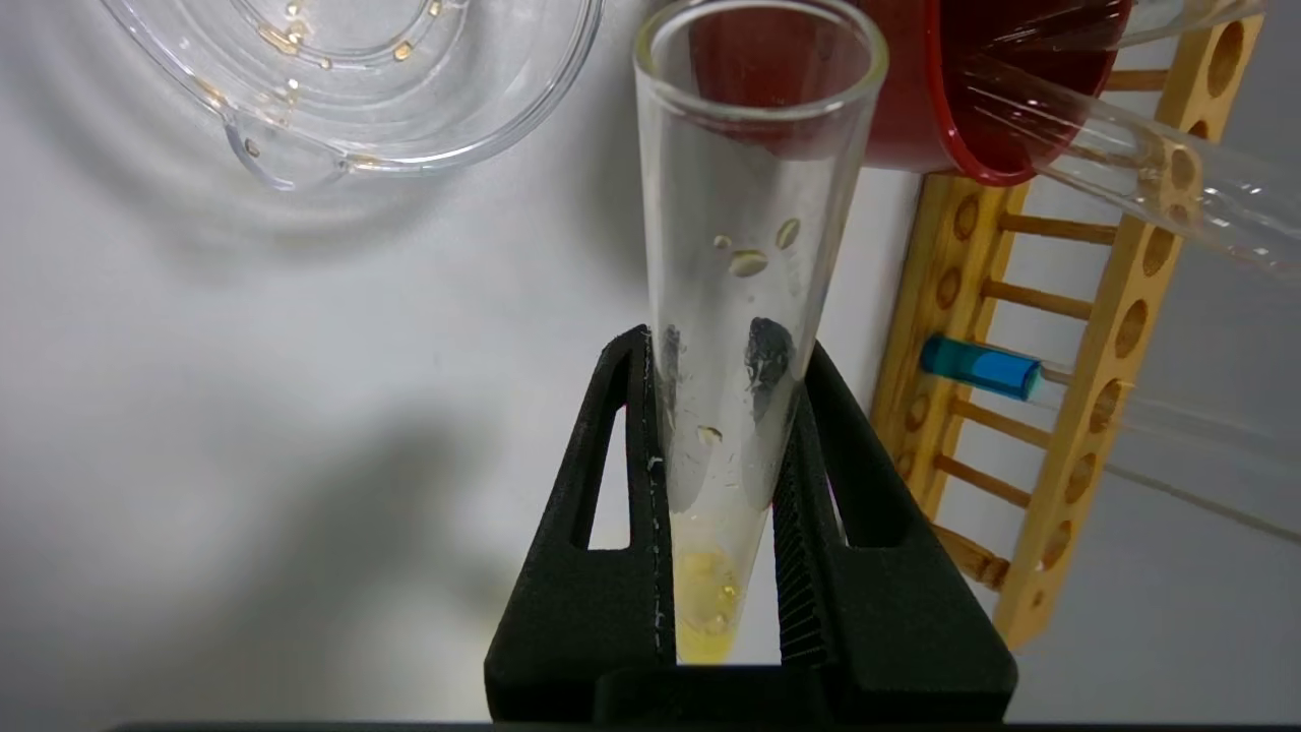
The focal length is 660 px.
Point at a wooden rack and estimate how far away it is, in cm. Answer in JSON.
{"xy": [969, 225], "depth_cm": 28.8}
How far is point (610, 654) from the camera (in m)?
0.078
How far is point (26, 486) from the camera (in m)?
0.136
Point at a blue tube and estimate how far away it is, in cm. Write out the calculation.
Position in the image: (991, 369)
Edge pixels: (923, 349), (1038, 382)
Size in pixels = √((1038 - 923)² + (382 - 349)²) = 120 px
Actual size ≈ 4.8 cm
Distance = focal length × actual size / size in pixels = 660 × 4.8 / 120 = 26.4 cm
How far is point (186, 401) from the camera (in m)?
0.148
